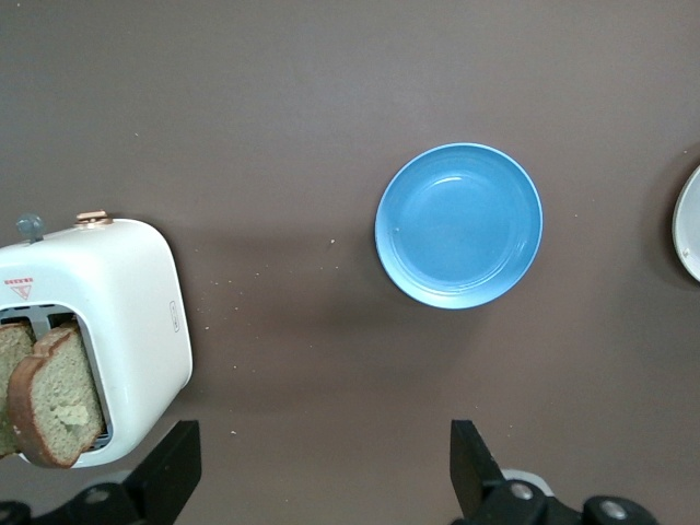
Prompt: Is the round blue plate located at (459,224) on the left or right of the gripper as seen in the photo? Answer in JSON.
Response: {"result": "right"}

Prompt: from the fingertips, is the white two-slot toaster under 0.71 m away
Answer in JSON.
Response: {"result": true}

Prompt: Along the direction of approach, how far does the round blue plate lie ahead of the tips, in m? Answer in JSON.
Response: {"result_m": 0.359}

